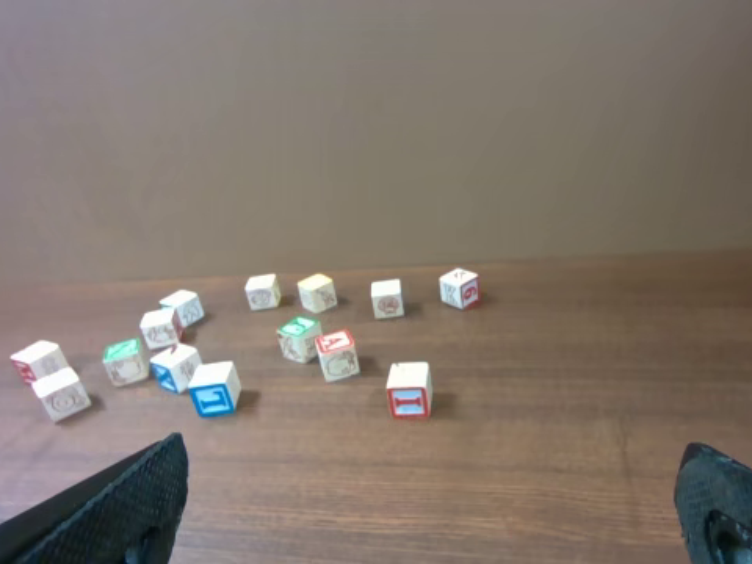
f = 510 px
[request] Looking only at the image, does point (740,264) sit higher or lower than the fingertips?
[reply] higher
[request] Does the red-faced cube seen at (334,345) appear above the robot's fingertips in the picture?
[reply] yep
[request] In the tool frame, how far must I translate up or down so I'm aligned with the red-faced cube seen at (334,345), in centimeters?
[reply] 16.0 centimeters down
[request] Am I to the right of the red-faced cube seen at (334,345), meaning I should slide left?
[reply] yep
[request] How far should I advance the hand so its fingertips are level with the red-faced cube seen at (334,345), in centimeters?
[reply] 30.0 centimeters
